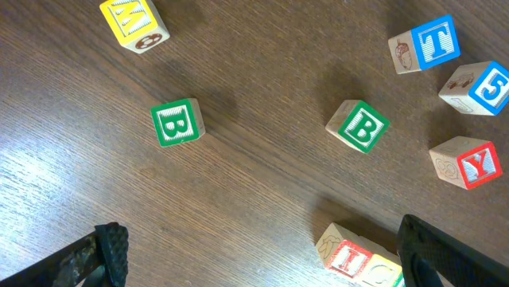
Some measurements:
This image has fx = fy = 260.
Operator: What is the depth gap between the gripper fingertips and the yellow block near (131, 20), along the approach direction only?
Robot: 12.2 cm
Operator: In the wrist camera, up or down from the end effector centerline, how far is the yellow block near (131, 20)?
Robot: 7.1 cm up
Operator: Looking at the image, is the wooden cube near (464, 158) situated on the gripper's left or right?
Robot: right
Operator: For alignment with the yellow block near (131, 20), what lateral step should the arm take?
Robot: 8.3 cm left
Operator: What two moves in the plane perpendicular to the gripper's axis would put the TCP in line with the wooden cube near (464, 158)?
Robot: 16.4 cm right, 2.5 cm down
